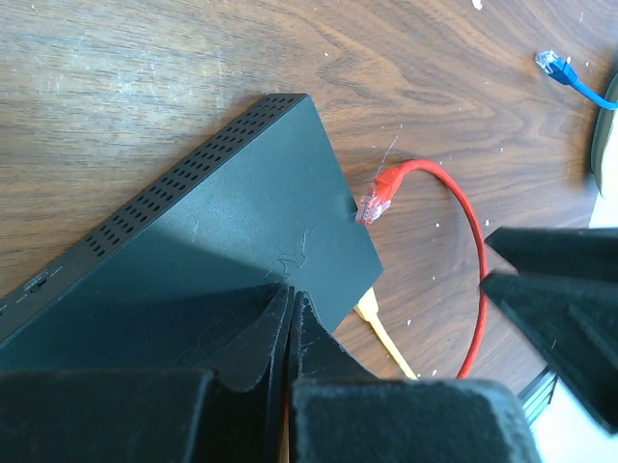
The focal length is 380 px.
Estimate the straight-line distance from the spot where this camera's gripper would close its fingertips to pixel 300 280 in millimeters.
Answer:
9

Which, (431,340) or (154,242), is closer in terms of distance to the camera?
(154,242)

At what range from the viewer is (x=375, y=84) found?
7.43 inches

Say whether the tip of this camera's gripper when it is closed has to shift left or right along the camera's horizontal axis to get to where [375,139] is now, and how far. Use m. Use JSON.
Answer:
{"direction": "right", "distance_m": 0.040}

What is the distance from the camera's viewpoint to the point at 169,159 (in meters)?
0.132

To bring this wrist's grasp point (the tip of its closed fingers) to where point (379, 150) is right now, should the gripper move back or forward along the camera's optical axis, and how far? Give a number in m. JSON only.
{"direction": "forward", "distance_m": 0.056}

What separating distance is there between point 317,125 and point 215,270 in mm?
64

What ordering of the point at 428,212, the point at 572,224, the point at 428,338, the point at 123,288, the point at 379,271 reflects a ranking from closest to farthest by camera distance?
the point at 123,288 → the point at 379,271 → the point at 428,212 → the point at 428,338 → the point at 572,224

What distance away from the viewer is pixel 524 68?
29.3 cm

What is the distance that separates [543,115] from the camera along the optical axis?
1.117ft

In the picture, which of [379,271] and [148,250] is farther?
[379,271]

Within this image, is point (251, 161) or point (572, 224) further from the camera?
point (572, 224)

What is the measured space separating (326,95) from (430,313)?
0.642ft

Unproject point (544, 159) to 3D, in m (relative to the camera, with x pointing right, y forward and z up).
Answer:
(0.228, 0.372, 0.075)

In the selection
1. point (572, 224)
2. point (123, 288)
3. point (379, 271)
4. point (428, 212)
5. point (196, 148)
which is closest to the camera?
point (123, 288)

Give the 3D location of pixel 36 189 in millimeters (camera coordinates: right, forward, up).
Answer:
(-81, 109, 13)

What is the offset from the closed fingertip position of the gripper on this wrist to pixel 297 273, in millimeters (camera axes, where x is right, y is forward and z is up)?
(1, 4, 9)

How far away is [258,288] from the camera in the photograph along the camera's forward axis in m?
0.141

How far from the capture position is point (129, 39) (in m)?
0.114

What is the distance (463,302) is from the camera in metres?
0.330

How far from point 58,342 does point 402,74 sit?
191 millimetres

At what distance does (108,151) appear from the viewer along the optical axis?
4.66 inches

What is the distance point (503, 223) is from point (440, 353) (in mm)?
132

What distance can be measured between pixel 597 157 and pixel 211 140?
0.494 metres

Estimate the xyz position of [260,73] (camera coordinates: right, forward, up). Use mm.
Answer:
(-21, 146, 63)

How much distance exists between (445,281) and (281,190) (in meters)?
0.205

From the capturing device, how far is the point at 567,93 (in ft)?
1.204
